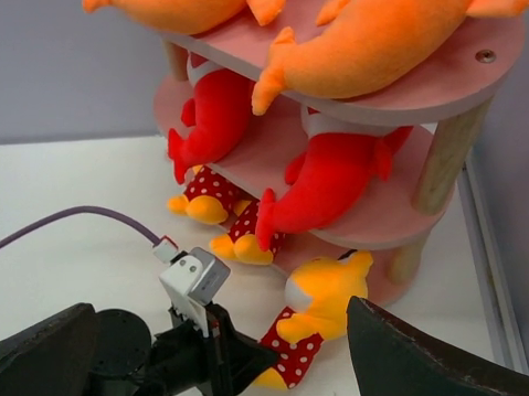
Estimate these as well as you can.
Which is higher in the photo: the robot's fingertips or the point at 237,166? In the photo, the point at 237,166 appears higher than the robot's fingertips.
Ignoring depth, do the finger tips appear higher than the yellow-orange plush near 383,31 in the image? No.
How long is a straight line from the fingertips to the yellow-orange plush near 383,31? I estimate 7.5 in.
